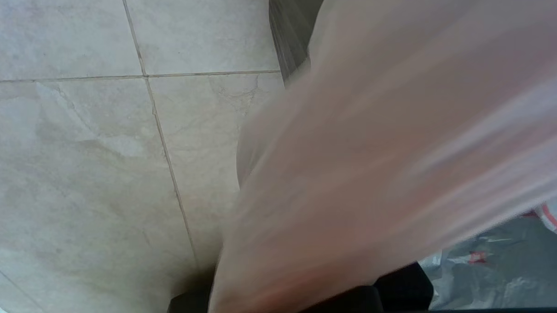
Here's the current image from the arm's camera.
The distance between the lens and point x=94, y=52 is 28.4 centimetres.
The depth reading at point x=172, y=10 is 27.0 centimetres.
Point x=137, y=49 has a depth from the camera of 28.7 centimetres.
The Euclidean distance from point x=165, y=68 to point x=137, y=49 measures 3.0 centimetres.
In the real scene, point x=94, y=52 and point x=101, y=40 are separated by 1.5 centimetres, point to point.
